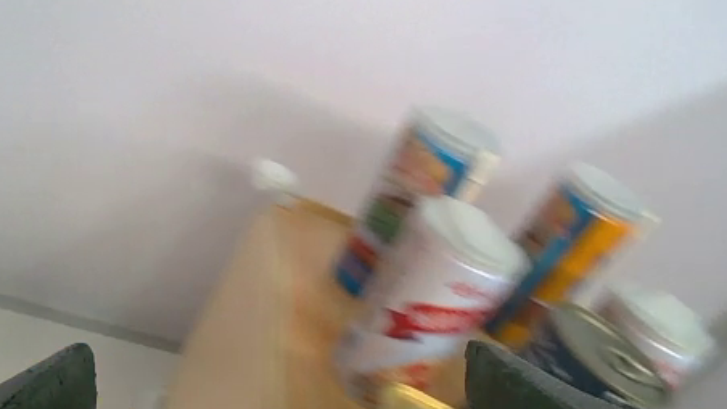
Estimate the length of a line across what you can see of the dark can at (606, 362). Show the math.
Actual size ≈ 7.8 cm
Edges: (540, 325), (667, 397)
Size in the image = sqrt((667 - 540)^2 + (397 - 325)^2) = 146 px
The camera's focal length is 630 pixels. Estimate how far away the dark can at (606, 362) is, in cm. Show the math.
Distance from the camera = focal length * actual size / size in the image = 630 * 7.8 / 146 = 33.7 cm
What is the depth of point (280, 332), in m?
0.398
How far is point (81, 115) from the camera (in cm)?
60.4
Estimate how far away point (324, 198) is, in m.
0.690
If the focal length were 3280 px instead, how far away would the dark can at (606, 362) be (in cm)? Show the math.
Distance from the camera = focal length * actual size / size in the image = 3280 * 7.8 / 146 = 175.2 cm
